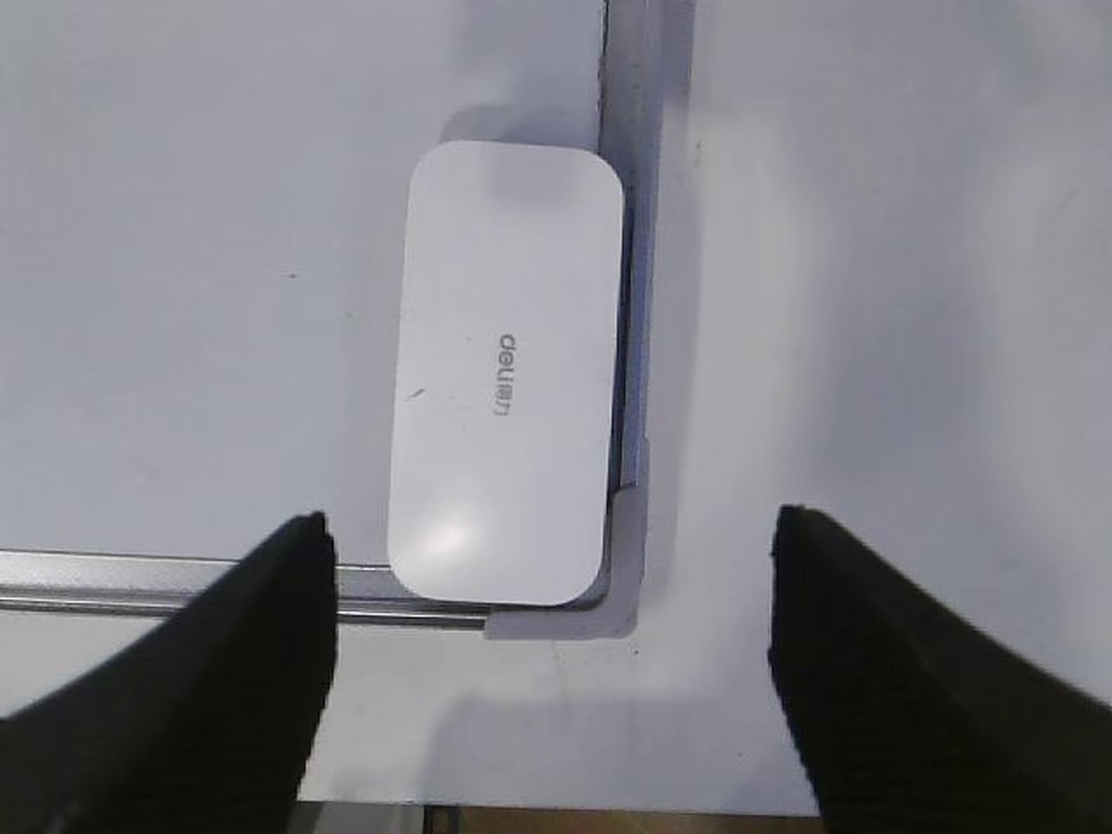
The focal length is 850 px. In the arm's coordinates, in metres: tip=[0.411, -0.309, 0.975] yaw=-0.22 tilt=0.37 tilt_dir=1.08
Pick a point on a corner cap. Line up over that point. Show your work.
Corner cap: at (629, 556)
Where the gripper would land: (499, 446)
Offset right in the picture ≈ 0.041 m
Offset up in the picture ≈ -0.039 m
Picture right, in the arm's axes = (cos(yaw), sin(yaw)) = (cos(-0.22), sin(-0.22)) = (0.976, -0.218)
Picture up, in the arm's axes = (-sin(yaw), cos(yaw)) = (0.218, 0.976)
Move = offset right × picture right + offset up × picture up = 0.041 × (0.976, -0.218) + (-0.039) × (0.218, 0.976) = (0.032, -0.047) m
Target = tip + move = (0.411, -0.309) + (0.032, -0.047) = (0.443, -0.356) m
Length of the move = √(0.032² + (-0.047)²) = 0.057 m
Lined up before the move (within 0.02 m)? 0.057 ≥ 0.02, so no
